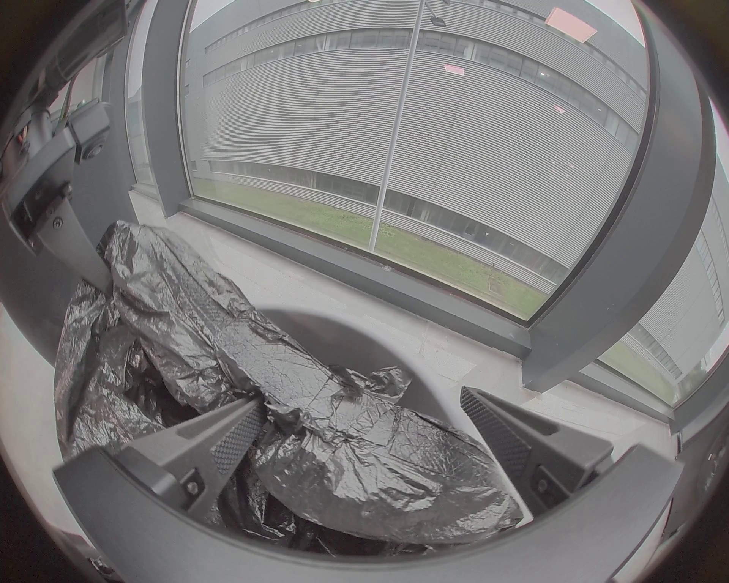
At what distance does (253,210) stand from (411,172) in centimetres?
52.8

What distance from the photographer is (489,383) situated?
0.343m

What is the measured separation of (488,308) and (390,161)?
0.408 m

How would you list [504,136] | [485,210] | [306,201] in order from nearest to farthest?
1. [504,136]
2. [485,210]
3. [306,201]

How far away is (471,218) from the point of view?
0.358 m

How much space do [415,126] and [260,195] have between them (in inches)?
19.34

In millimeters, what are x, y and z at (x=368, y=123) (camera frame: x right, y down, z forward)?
(10, -345, 325)

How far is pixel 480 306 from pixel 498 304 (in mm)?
52

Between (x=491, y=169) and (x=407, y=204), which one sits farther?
(x=407, y=204)

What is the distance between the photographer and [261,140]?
42.6cm

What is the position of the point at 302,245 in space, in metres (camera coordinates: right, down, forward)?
(-0.165, -0.125, 0.503)

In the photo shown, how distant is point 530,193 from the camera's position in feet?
0.900

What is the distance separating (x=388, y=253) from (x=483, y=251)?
22.7cm

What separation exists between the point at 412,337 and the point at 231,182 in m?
0.760

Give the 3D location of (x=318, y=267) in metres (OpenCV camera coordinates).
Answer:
(-0.115, -0.064, 0.492)

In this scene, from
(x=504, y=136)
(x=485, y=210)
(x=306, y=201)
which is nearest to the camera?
(x=504, y=136)

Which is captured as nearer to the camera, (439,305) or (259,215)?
(439,305)

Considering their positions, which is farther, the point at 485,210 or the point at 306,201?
the point at 306,201

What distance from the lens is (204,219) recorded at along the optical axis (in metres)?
0.596

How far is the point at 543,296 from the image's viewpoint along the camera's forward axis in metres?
0.366

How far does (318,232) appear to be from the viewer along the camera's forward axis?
0.537 meters

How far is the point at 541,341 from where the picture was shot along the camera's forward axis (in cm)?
34.2

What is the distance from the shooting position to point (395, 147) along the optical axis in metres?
0.336
